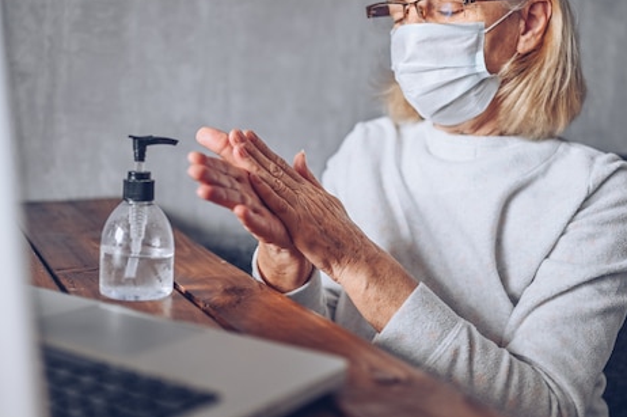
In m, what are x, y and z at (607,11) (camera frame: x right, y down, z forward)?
(0.70, -0.47, 2.04)

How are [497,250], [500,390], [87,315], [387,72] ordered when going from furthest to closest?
[387,72] → [497,250] → [500,390] → [87,315]

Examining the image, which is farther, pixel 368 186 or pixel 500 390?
pixel 368 186

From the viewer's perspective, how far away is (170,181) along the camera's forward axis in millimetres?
1766

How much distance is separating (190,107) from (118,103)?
0.14 m

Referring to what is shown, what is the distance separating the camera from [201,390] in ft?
1.87

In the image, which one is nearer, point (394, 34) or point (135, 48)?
point (394, 34)

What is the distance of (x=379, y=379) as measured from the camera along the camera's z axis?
680 mm

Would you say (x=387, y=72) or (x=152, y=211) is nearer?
(x=152, y=211)

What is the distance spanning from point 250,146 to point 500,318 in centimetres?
44

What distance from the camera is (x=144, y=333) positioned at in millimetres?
700

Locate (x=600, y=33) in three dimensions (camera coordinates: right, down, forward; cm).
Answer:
(68, -42, 204)

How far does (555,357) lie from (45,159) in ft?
3.54

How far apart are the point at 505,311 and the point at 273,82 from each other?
0.81m

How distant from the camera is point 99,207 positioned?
1600mm

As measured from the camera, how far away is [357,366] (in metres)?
0.71

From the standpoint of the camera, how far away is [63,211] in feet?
5.10

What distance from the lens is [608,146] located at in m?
2.10

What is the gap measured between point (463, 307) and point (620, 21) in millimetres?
1138

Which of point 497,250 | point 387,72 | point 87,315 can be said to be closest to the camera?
point 87,315

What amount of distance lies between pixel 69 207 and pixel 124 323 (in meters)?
0.92

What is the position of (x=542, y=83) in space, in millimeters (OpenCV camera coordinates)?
(342, -187, 1284)

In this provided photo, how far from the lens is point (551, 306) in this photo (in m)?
1.07
